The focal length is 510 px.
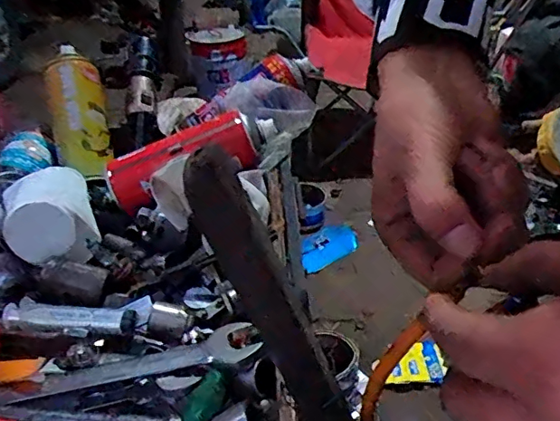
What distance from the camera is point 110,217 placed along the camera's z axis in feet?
1.917

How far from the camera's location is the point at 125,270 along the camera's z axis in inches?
19.50

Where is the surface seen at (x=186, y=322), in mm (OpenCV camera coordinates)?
(-79, 95, 431)

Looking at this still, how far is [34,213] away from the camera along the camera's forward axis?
45.3 centimetres

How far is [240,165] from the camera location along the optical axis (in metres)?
0.548

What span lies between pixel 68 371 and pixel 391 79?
0.324 m

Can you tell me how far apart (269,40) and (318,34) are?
0.610m

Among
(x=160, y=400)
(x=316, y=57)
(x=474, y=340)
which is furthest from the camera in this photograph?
(x=316, y=57)

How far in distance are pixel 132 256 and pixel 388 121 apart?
1.112ft

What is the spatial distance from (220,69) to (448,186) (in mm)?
2204

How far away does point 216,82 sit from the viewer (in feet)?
7.768

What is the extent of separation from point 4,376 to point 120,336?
8.7 centimetres

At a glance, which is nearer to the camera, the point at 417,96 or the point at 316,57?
the point at 417,96

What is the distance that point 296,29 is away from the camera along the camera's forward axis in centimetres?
251.8

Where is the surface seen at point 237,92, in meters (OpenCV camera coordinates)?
(-0.049, -0.136, 0.596)

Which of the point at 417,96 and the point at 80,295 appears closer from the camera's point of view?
the point at 417,96

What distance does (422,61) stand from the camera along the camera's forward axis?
0.265m

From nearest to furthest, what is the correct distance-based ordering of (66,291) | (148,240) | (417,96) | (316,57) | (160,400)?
1. (417,96)
2. (160,400)
3. (66,291)
4. (148,240)
5. (316,57)

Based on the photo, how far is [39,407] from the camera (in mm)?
376

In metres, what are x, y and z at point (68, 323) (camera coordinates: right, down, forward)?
(-0.172, 0.092, 0.416)

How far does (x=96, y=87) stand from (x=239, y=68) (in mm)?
1860

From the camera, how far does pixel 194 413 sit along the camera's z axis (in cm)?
35.7

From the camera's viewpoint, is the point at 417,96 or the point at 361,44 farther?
the point at 361,44
